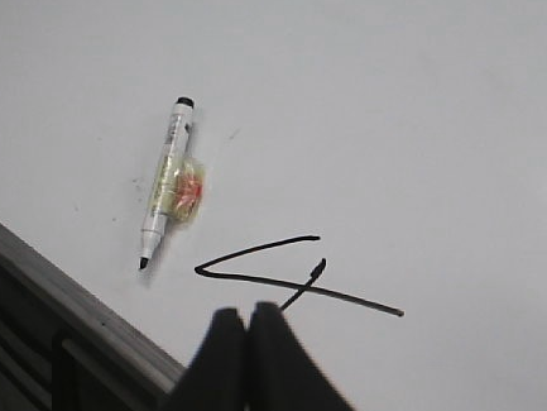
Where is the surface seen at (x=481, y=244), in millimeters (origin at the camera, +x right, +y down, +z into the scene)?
(116, 22, 351)

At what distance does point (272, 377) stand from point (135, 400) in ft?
1.521

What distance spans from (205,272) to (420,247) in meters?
0.141

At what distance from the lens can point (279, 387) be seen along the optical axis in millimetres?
85

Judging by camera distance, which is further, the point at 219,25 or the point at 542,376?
the point at 219,25

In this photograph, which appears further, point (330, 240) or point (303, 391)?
point (330, 240)

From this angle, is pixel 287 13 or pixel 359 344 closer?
pixel 359 344

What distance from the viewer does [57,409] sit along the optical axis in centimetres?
62.4

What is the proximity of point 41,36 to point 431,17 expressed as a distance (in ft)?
1.234

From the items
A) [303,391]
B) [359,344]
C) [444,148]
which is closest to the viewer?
[303,391]

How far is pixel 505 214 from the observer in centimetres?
35.3

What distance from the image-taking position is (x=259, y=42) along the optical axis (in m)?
0.478

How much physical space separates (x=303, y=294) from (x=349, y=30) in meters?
0.196

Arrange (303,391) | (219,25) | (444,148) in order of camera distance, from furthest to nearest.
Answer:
1. (219,25)
2. (444,148)
3. (303,391)

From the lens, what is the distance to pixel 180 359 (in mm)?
394

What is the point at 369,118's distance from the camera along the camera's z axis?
16.23 inches

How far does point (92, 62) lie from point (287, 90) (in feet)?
0.665

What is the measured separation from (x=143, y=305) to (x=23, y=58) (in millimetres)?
309

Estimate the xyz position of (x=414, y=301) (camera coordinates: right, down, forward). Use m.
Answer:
(0.079, 0.054, 0.352)

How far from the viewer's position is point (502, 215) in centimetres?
35.4

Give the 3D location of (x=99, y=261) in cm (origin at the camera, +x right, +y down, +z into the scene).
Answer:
(-12.8, 4.1, 45.2)

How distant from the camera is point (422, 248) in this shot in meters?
0.363

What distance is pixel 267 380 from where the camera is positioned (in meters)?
0.089
